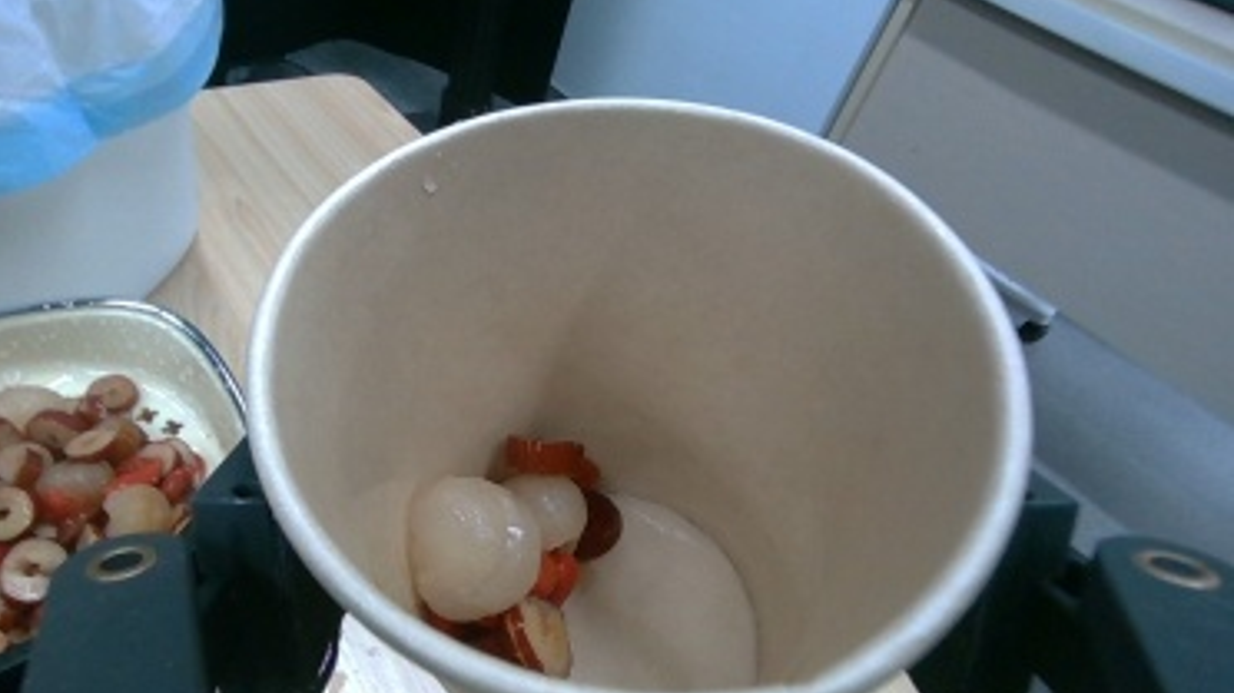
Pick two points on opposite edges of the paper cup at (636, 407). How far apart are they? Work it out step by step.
Physical size ≈ 7.5 cm
Edge pixels: (385, 156), (901, 672)
Apparent size = √((901 - 385)² + (672 - 156)²) = 730 px
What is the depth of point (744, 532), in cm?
14.2
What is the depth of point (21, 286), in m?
0.355
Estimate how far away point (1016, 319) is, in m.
1.695
